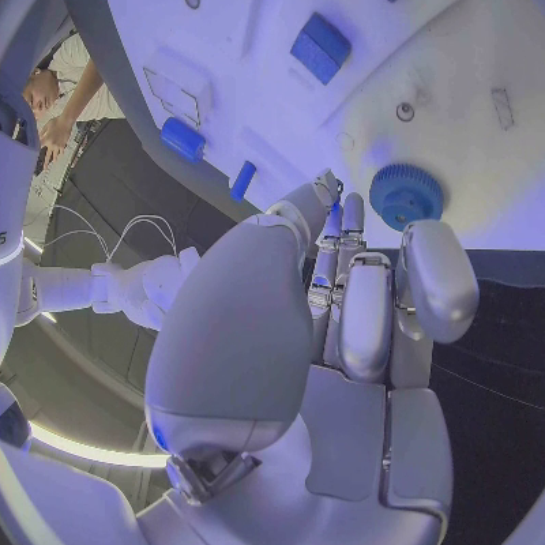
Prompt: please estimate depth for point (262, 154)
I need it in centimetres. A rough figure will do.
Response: 18 centimeters

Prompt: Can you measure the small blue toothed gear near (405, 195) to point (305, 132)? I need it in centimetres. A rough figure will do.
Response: 9 centimeters

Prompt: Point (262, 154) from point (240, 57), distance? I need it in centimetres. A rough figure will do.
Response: 9 centimeters

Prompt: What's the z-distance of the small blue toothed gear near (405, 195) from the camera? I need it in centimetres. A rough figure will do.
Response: 10 centimeters

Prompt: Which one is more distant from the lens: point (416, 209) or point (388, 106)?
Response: Point (416, 209)

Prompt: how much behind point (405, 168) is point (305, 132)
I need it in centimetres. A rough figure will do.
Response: 3 centimeters

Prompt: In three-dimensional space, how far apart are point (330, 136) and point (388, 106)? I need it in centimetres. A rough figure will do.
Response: 5 centimeters

